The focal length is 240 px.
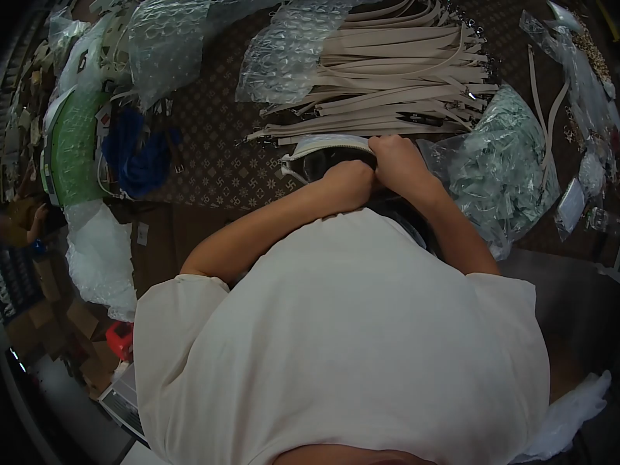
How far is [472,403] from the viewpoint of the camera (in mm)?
107

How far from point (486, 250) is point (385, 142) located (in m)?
0.217

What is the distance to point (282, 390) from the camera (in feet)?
0.431

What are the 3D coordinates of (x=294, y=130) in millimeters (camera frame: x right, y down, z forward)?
(-36, -223, 487)

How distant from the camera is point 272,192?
21.29 inches

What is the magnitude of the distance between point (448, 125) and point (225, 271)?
50.1 centimetres

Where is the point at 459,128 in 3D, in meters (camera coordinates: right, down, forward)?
(0.321, -0.226, 0.404)

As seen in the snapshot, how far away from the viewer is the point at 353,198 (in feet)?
1.015

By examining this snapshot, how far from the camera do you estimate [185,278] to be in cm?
25.7

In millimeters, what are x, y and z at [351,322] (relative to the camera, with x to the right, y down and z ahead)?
(28, 62, 154)

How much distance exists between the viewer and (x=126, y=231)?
724mm

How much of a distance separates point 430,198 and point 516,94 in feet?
1.348

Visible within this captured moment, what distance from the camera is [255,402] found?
128 millimetres

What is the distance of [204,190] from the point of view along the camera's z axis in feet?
1.884

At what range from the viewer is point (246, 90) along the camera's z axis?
1.419ft

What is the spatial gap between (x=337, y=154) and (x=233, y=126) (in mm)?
307
